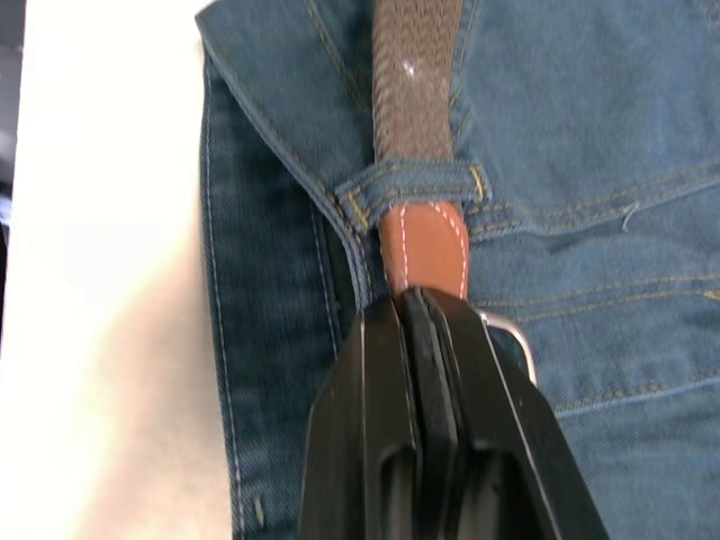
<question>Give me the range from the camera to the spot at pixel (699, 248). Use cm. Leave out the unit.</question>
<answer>15.6</answer>
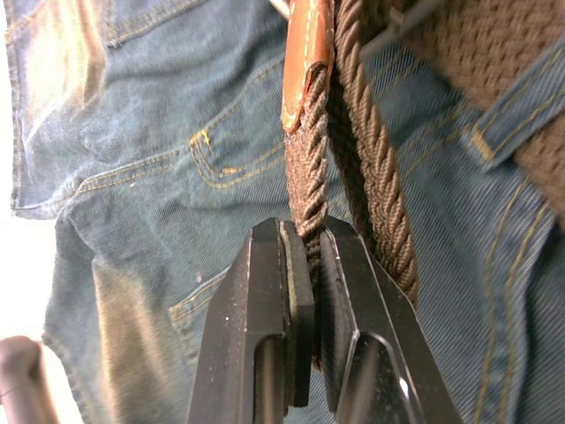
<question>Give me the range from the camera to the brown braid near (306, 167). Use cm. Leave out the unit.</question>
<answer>8.4</answer>
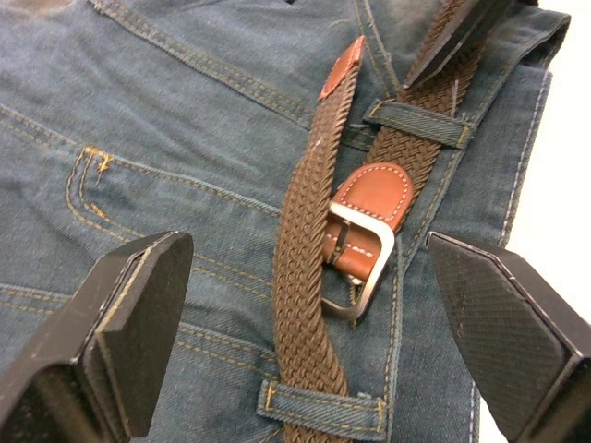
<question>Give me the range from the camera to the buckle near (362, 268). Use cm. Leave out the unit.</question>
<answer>14.7</answer>
